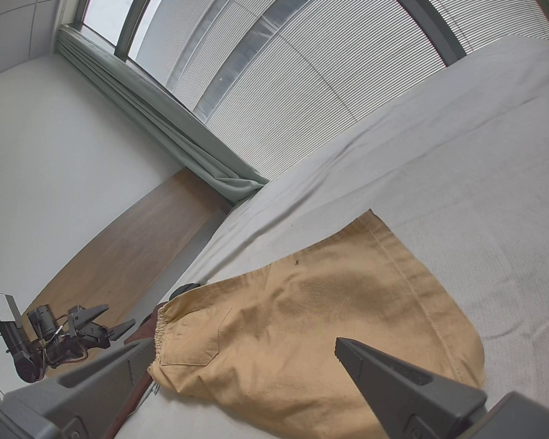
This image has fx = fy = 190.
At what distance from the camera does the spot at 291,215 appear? The spot at 291,215 has a depth from the camera of 50.5 centimetres.
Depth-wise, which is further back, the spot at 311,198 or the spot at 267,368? Comparing the spot at 311,198 with the spot at 267,368, the object at greater depth is the spot at 311,198.
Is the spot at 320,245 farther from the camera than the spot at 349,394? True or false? True
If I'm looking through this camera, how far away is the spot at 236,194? The spot at 236,194 lies at roughly 126.8 centimetres from the camera.
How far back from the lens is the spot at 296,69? The spot at 296,69 is at a depth of 89.0 centimetres.
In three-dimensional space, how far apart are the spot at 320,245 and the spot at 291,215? The segment joining the spot at 320,245 and the spot at 291,215 has a length of 21.6 centimetres.
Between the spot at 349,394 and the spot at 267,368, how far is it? Straight-line distance, the spot at 267,368 to the spot at 349,394: 8.6 centimetres.
